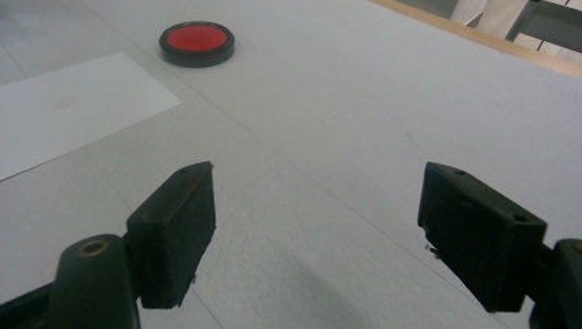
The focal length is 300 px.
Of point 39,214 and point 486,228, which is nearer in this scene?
point 486,228

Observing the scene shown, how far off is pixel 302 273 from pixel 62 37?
0.320 meters

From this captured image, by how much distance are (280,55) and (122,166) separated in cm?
18.0

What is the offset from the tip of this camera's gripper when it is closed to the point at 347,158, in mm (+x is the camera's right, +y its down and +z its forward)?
(30, -11, 91)

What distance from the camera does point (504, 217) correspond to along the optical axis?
6.6 centimetres

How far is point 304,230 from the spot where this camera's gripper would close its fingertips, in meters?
0.060

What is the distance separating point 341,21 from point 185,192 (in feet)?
1.127

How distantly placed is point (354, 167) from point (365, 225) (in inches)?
1.72

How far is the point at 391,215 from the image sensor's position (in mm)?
175

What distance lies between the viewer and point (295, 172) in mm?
192

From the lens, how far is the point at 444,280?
0.150 metres

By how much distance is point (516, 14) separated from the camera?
6.391 feet

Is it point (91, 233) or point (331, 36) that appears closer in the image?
point (91, 233)

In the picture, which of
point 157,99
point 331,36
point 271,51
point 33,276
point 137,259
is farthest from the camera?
point 331,36

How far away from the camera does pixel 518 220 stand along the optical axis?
65 mm

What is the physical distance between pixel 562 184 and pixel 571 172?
0.019 metres

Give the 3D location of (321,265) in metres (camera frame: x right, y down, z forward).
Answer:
(0.016, 0.051, 0.151)

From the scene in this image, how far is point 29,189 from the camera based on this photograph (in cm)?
17.0

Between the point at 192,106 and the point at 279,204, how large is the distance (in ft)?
0.369

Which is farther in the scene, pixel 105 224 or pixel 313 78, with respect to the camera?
pixel 313 78

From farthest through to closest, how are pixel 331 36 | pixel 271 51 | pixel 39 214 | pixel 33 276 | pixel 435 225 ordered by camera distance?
pixel 331 36 > pixel 271 51 > pixel 39 214 > pixel 33 276 > pixel 435 225

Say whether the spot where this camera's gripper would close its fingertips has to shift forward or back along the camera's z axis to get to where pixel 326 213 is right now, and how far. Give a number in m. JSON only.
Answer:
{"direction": "forward", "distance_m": 0.061}

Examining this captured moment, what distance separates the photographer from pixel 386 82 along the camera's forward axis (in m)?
0.272

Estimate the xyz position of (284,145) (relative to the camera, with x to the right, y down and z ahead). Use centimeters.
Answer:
(-0.4, -1.3, 20.8)

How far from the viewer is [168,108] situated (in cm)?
22.7

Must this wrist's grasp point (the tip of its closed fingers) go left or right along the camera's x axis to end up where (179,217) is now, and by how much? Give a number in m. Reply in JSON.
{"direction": "left", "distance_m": 0.035}

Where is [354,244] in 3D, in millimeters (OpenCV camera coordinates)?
(35, 43, 160)
